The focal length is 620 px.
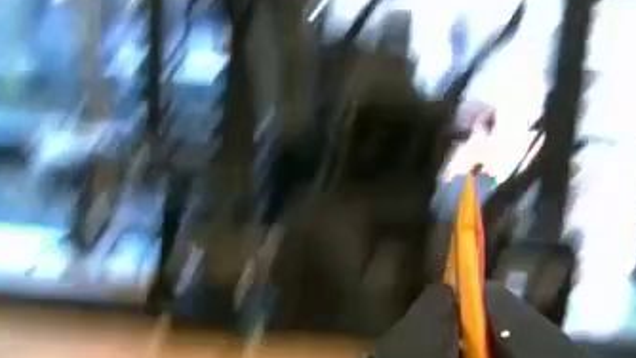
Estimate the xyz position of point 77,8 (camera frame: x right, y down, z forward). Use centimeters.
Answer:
(-108.5, -77.7, 304.7)

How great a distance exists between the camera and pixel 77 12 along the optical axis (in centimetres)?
305.1

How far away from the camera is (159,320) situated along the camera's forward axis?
754 mm

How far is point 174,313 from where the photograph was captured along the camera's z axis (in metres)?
0.758

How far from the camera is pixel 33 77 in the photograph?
3.142 m

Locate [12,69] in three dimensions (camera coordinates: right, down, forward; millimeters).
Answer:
(-1417, -510, 3158)

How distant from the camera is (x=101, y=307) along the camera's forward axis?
78.0 centimetres

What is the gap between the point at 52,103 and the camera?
3.144 meters

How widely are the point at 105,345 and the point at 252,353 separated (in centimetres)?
15.4

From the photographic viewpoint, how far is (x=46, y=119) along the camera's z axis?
3139mm

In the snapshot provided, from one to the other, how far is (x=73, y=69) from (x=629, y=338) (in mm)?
2936

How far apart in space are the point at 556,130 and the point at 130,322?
0.533 meters

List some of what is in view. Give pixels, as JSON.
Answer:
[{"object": "sachet", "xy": [467, 286]}]

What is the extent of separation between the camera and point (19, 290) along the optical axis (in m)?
0.806
